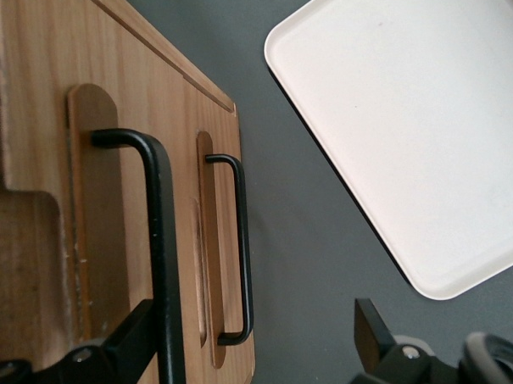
The forward offset of the thin black bar handle at (x=226, y=338) from the gripper's fingertips along the gripper's pointing direction is 11.8 cm.
The photo places the tray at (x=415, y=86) at a depth of 37.7 cm.
To center on the tray, the arm must translate right.
The vertical component of the thin black bar handle at (x=226, y=338)'s offset from the gripper axis, in the wrist image, is 9.0 cm down.
